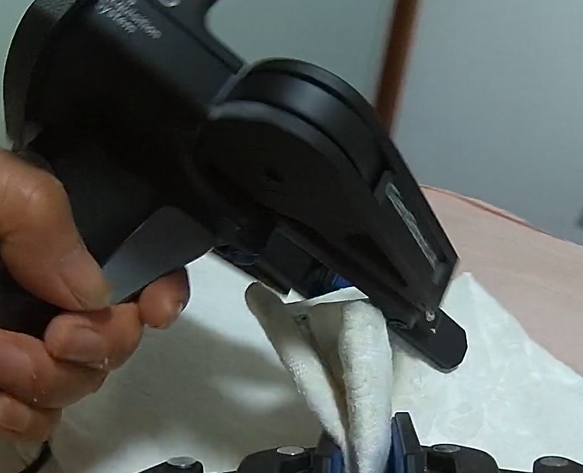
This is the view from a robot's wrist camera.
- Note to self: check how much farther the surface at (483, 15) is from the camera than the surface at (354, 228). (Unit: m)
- The difference in camera distance, the surface at (483, 15) minus the surface at (354, 228), is 1.271m.
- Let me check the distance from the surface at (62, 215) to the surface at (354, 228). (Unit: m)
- Between the surface at (62, 215) and the surface at (354, 228), the distance is 0.073m.
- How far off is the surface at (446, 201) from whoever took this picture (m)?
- The distance between the lens and the surface at (446, 201) is 0.661m.
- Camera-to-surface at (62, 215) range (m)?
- The distance from the camera to the surface at (62, 215) is 0.115m.
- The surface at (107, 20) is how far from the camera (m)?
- From the viewpoint of this photo, the surface at (107, 20) is 0.099m away.
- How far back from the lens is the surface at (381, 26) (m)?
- The camera is separated from the surface at (381, 26) by 1.520m.
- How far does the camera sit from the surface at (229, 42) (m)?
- The depth at the surface at (229, 42) is 1.131m.
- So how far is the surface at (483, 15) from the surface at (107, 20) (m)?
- Between the surface at (483, 15) and the surface at (107, 20), the distance is 1.584m.
